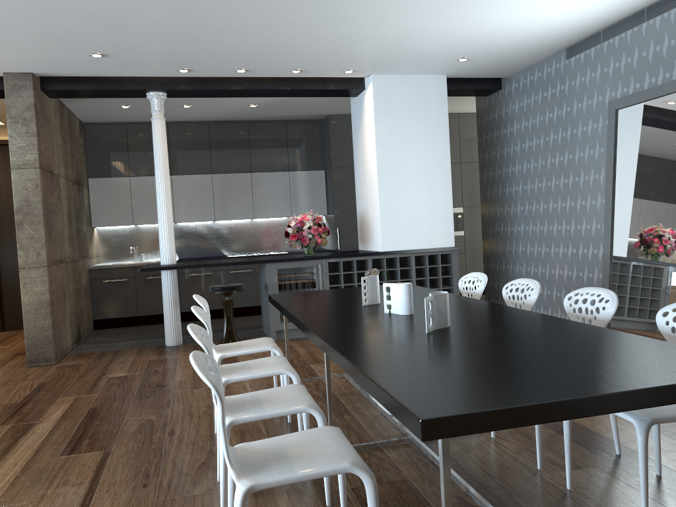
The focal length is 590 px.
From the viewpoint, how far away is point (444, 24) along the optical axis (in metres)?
5.20

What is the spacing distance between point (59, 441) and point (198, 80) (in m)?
4.28

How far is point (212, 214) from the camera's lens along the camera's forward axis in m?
9.02

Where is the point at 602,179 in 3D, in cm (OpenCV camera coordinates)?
(260, -73, 575)

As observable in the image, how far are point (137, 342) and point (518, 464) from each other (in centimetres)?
534

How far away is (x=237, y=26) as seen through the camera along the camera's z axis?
4954 mm

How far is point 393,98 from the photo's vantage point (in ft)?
22.5

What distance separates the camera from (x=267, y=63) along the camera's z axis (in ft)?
20.0

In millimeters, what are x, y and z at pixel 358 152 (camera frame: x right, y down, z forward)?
(267, -1293, 7518)

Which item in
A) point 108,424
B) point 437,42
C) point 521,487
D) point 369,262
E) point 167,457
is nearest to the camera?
point 521,487

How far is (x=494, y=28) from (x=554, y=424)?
11.9ft

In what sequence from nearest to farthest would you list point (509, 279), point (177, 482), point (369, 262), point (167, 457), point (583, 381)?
point (583, 381) → point (177, 482) → point (167, 457) → point (369, 262) → point (509, 279)

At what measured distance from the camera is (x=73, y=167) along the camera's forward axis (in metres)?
7.67

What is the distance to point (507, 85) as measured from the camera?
24.1 feet

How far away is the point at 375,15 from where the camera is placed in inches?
193

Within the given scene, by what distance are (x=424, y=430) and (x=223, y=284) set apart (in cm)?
517

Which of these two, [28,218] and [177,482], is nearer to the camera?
[177,482]

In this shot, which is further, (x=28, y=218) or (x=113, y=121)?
(x=113, y=121)

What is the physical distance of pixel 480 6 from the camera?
15.8 ft

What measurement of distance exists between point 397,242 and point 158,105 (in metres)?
3.16

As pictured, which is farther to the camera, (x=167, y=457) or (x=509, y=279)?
(x=509, y=279)

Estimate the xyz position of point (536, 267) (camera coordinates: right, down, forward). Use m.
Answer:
(2.37, 0.16, 6.99)

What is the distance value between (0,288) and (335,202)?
514 cm
